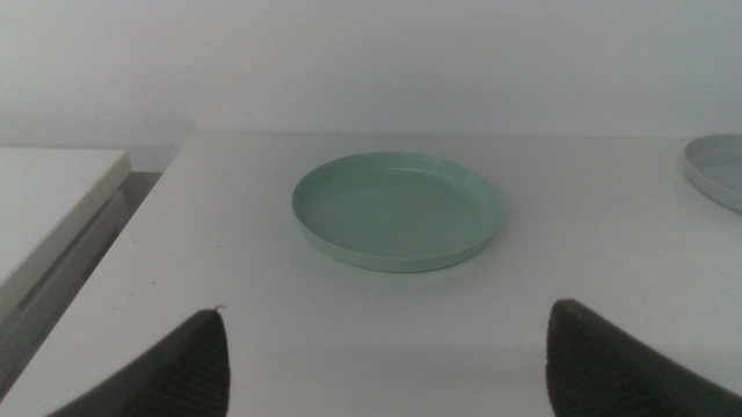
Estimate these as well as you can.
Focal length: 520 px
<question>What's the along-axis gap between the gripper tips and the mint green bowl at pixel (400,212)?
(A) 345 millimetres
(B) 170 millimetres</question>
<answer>(A)</answer>
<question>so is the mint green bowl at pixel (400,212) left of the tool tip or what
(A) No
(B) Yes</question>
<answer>(A)</answer>
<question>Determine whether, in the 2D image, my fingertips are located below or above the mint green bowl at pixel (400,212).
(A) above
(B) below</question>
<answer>(B)</answer>
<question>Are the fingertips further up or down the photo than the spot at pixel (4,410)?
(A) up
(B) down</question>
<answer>(A)</answer>
